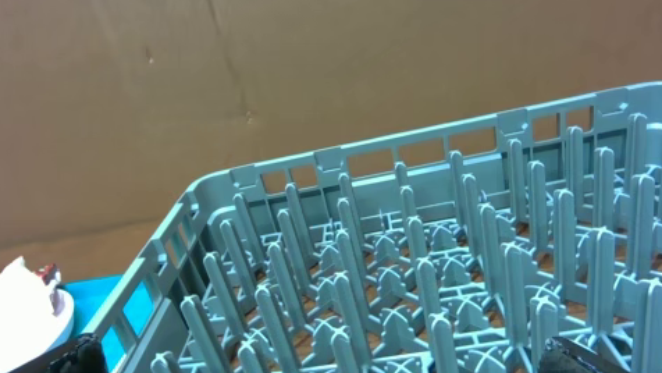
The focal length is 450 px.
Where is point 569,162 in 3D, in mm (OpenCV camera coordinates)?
(221, -23, 424)

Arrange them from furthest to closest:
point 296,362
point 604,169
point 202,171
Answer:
point 202,171
point 604,169
point 296,362

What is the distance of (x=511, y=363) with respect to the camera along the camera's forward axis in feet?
0.968

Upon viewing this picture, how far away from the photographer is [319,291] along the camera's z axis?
38.0 centimetres

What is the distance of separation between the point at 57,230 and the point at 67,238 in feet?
0.071

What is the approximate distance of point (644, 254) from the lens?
0.327 m

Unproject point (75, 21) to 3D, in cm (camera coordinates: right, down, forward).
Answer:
(-32.5, -21.0, 56.6)

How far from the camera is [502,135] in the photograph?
453 millimetres

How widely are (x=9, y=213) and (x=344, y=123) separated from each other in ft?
1.819

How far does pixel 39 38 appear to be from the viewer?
1.894 feet

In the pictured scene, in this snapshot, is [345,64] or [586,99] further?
[345,64]

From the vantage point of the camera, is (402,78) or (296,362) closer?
(296,362)

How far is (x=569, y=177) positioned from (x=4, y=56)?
69.9 centimetres

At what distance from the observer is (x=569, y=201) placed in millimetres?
311

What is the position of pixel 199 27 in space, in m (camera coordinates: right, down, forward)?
(-0.164, -0.198, 0.561)

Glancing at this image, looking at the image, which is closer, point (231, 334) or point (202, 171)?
point (231, 334)

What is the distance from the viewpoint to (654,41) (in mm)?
532

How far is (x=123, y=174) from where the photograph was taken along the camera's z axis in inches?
25.77

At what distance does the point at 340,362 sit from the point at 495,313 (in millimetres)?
151

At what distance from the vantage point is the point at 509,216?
0.450m

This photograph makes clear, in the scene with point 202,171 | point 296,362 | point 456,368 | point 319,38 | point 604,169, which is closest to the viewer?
point 456,368

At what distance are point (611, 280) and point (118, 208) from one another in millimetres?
639

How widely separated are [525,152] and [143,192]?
20.44 inches
